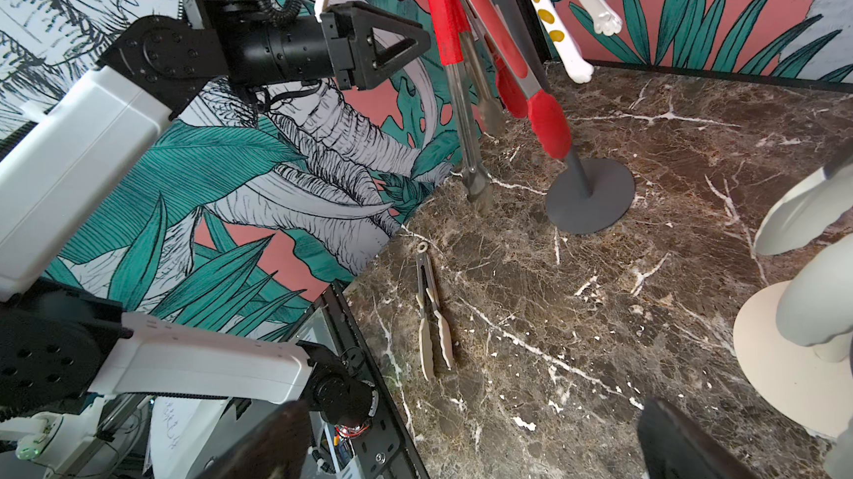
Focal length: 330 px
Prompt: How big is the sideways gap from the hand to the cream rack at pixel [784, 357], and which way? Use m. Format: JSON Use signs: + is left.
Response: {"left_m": -0.308}

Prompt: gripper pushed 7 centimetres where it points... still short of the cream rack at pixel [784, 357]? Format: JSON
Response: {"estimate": true}

